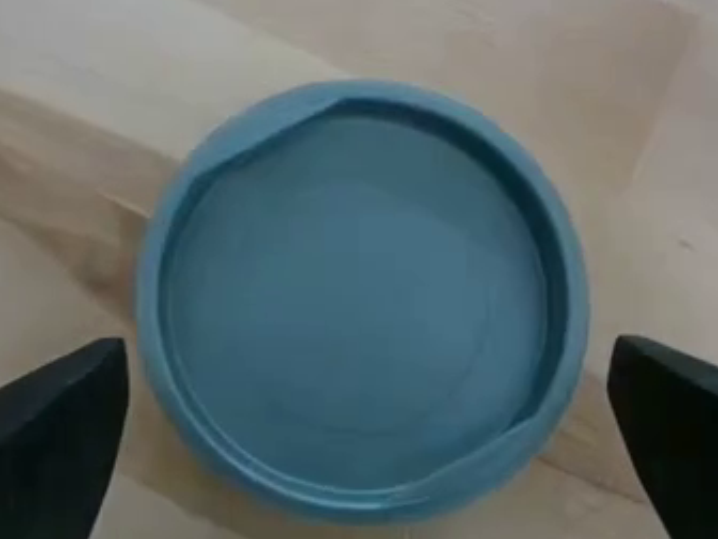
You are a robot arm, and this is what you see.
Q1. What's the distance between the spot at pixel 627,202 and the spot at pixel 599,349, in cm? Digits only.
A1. 3.2

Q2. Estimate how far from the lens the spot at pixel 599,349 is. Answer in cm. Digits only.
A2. 14.6

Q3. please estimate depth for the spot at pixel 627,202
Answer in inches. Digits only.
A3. 5.9

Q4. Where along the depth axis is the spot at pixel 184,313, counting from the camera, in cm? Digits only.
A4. 11.0

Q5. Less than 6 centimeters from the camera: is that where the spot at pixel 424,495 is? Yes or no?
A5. no

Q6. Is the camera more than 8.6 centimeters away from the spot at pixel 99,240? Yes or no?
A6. yes

